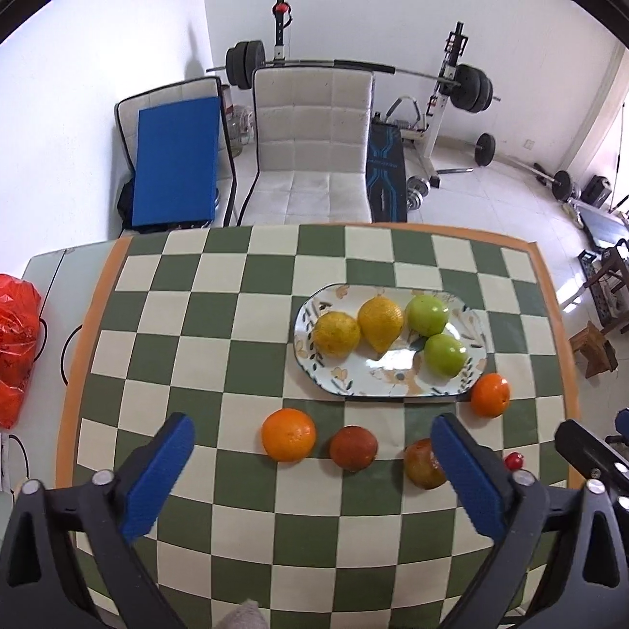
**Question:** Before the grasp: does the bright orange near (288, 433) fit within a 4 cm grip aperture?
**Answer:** No

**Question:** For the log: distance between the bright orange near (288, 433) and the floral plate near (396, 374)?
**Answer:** 16.2 cm

